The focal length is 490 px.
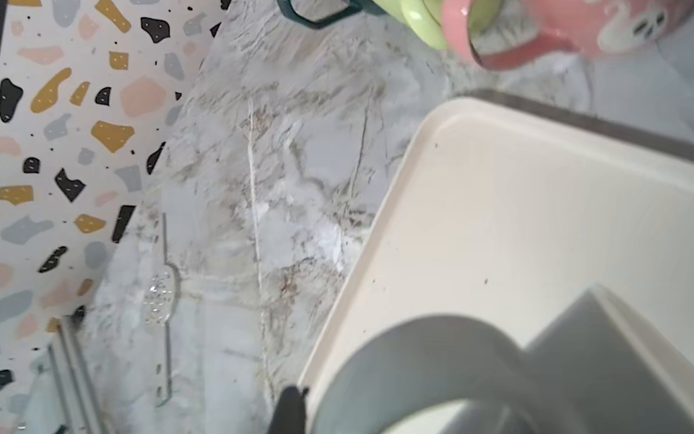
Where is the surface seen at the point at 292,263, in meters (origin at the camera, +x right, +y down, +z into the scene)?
(-0.046, 0.033, 0.414)

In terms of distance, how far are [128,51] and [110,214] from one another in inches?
8.74

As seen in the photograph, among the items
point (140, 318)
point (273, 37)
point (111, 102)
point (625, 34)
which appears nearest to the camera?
point (625, 34)

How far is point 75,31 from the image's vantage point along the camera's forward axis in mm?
582

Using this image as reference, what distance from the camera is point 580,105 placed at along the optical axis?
0.284m

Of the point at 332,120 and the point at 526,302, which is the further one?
the point at 332,120

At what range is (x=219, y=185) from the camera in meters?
0.521

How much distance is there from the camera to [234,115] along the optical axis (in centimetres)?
53.7

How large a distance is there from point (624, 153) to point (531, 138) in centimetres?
5.2

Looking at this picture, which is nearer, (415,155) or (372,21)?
(415,155)

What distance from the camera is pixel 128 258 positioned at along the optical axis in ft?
2.041

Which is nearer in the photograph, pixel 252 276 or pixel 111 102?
pixel 252 276

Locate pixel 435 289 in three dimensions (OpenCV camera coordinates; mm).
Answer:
(54, 39, 317)

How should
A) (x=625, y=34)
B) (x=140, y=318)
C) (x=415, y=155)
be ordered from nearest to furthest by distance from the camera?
(x=625, y=34), (x=415, y=155), (x=140, y=318)

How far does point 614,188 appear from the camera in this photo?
26.0 cm

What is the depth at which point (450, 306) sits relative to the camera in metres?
0.309

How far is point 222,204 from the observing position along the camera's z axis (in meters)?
0.508

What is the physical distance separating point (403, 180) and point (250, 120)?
23.2cm

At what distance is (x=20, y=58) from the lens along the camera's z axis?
0.559 metres

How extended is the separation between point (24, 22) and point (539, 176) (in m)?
0.601

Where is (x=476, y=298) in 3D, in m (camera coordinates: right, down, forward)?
(0.074, 0.041, 0.298)

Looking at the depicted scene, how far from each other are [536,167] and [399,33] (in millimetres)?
169

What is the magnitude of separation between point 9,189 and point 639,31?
27.22 inches
